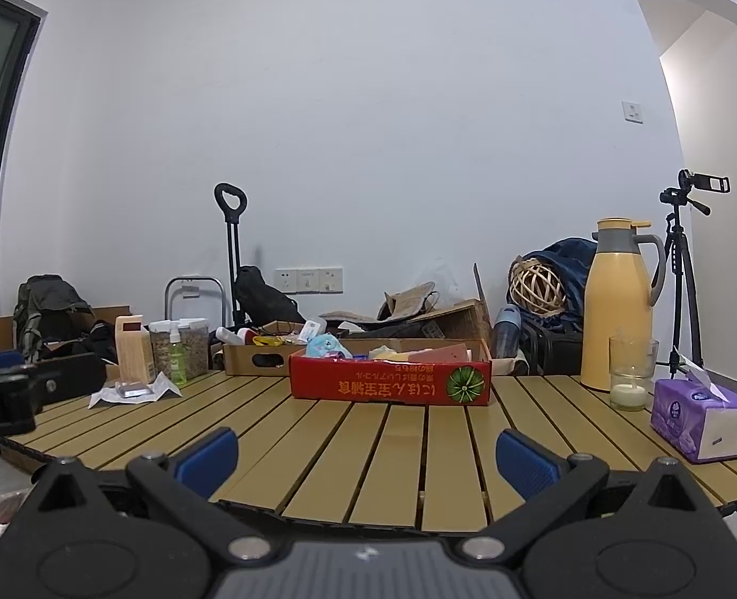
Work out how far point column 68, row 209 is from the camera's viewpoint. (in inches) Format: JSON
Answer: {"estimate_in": 62.3}
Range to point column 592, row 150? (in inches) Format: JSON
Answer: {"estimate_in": 48.8}
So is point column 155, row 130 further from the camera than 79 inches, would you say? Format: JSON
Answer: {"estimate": false}
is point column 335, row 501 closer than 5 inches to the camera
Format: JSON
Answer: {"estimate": false}
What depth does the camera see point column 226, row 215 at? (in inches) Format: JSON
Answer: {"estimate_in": 46.6}
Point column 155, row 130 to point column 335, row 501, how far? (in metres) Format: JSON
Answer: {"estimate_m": 1.779}
